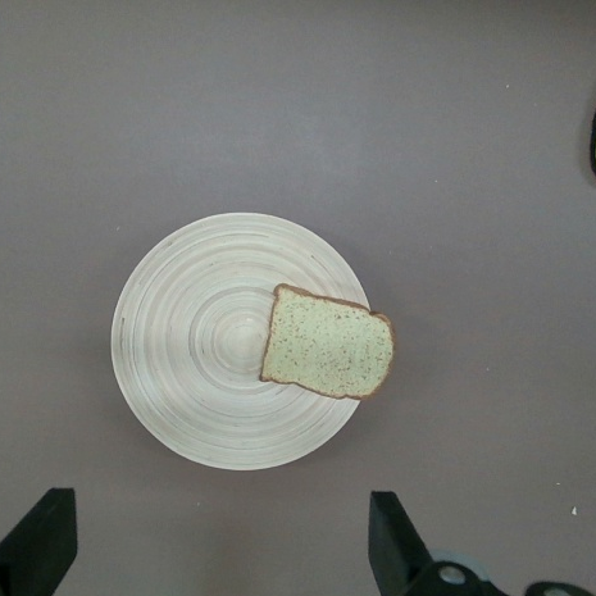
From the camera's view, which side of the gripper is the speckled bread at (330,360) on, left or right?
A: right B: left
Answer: A
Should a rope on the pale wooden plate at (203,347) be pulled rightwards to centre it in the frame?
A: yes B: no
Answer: A
